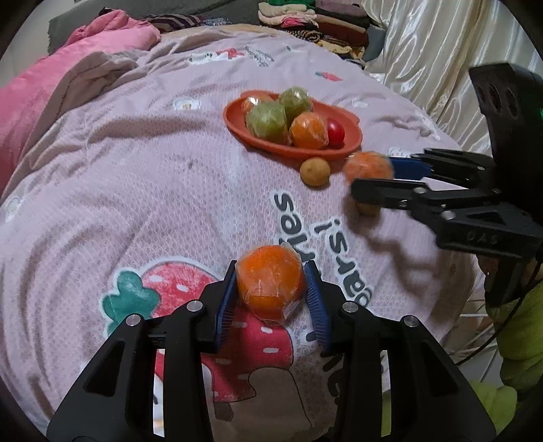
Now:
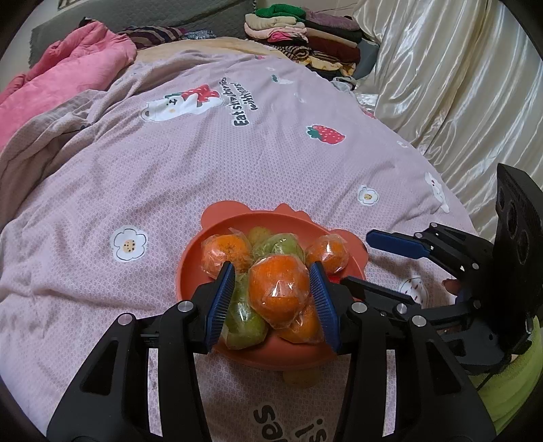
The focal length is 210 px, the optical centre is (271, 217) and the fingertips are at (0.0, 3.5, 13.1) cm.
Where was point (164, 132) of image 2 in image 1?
[207, 66]
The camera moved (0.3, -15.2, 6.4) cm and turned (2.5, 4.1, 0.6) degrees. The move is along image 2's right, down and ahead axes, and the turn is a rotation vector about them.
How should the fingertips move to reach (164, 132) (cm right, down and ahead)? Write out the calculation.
Same point in image 1: (207, 66)
Lens distortion: too large to triangulate
Depth ≈ 24.5 cm
Right of the camera ≈ -14.7 cm
Down from the camera ≈ -11.8 cm
Offset = (right, down, depth) - fingertips = (-14.7, -11.8, 24.5) - (0.0, 3.5, 13.1) = (-14.7, -15.3, 11.4) cm
Between the fingers? no
